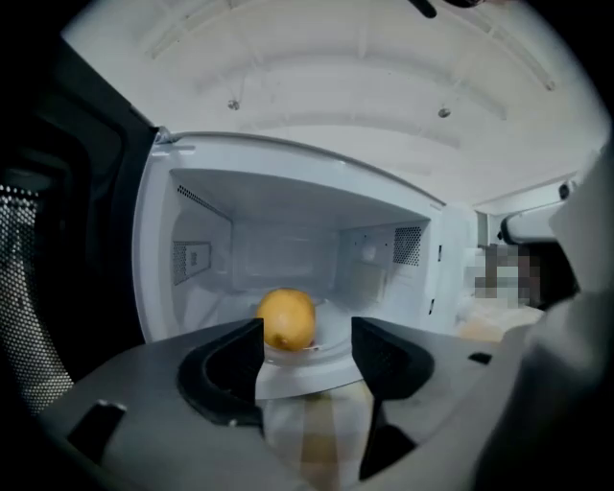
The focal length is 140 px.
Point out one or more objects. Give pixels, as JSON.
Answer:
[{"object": "open door", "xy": [68, 287]}, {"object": "glass turntable", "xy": [332, 354]}]

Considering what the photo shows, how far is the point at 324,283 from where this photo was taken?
0.399 meters

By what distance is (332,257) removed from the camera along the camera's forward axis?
399 mm
